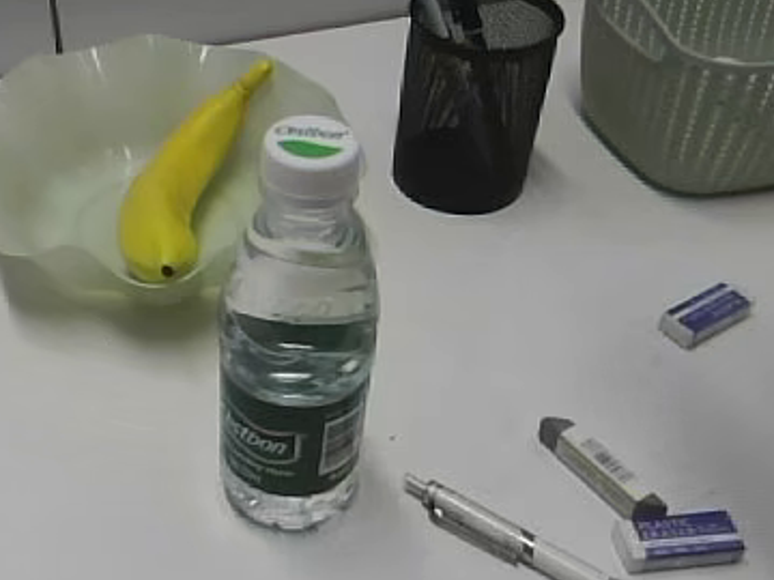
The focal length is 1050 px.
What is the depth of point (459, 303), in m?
0.541
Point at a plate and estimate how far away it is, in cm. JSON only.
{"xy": [37, 162], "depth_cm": 58.0}
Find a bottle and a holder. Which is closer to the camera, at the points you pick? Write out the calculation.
Bottle: at (299, 331), depth ≈ 36.0 cm
Holder: at (476, 97), depth ≈ 54.7 cm
Compare the depths: 36.0 < 54.7
Answer: bottle
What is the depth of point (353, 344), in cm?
37.2
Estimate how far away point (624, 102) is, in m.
0.606
